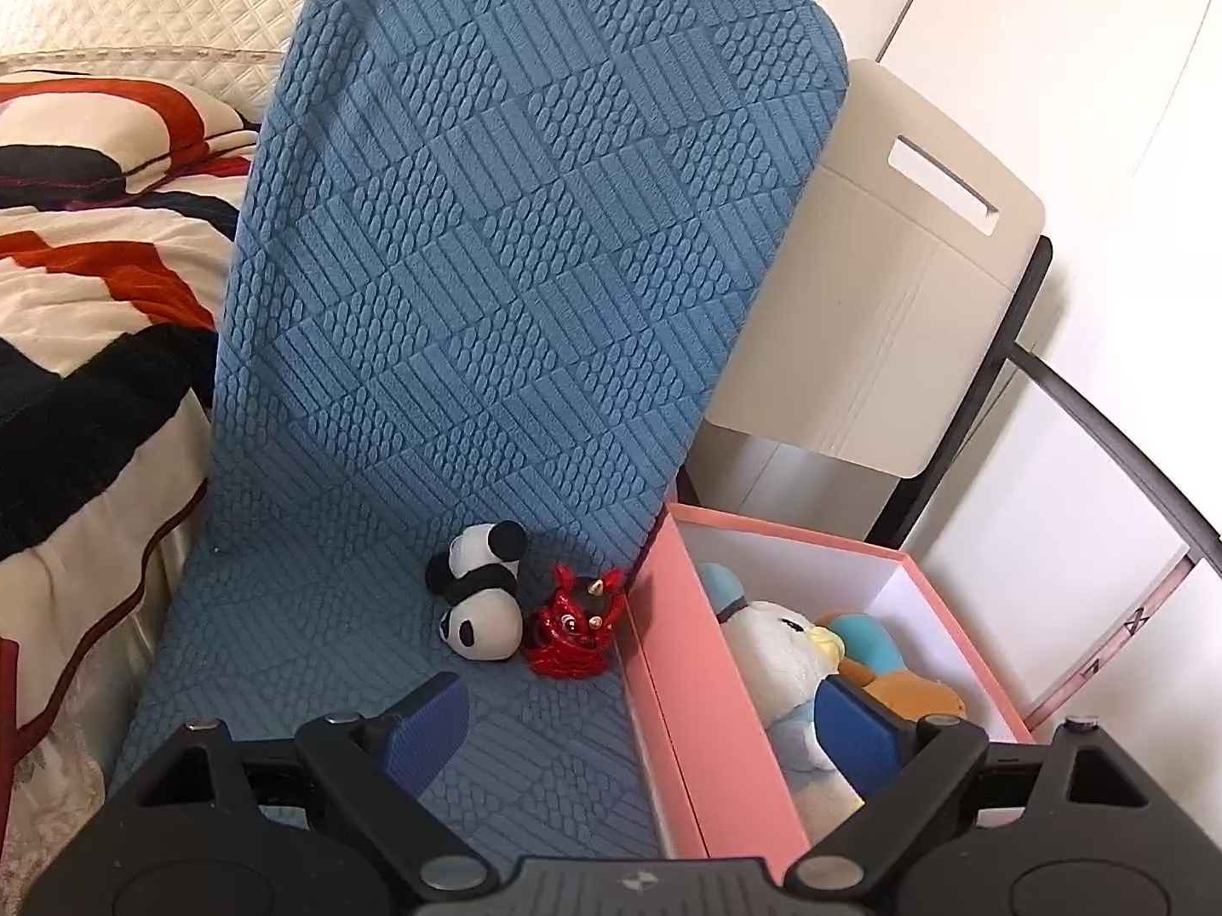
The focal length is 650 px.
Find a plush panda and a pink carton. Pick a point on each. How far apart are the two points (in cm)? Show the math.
Plush panda: pixel (471, 574), depth ≈ 48.8 cm
Pink carton: pixel (721, 801), depth ≈ 39.0 cm
Offset across the image ≈ 23.3 cm
Depth offset = 48.8 − 39.0 = 9.8 cm
Distance = √(offset across the image² + depth offset²) = √(23.3² + 9.8²) = 25.3 cm
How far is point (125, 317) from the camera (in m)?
0.34
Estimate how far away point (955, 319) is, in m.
0.54
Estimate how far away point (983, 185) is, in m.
0.47
